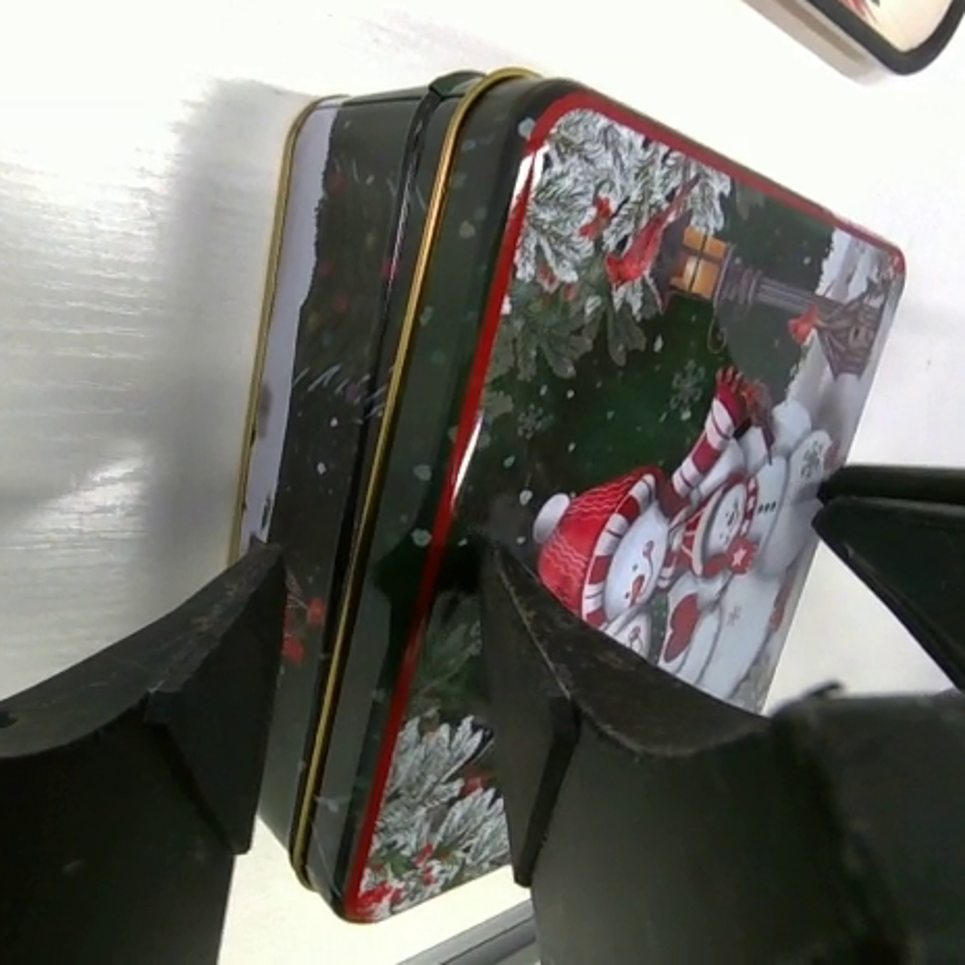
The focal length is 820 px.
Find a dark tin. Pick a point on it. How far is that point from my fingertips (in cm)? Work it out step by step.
Where the fingertips would meet: at (381, 566), depth ≈ 14.9 cm
Dark tin: at (562, 340), depth ≈ 14.6 cm
Ahead = object depth − fingertip depth = 14.6 − 14.9 = -0.3 cm
Right of the fingertips ≈ 3.3 cm
Down from the fingertips ≈ -4.1 cm
Straight-line distance = √(ahead² + right² + down²) = √((-0.3)² + 3.3² + (-4.1)²) = 5.3 cm
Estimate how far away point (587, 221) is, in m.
0.14
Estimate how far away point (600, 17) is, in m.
0.21
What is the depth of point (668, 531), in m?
0.19
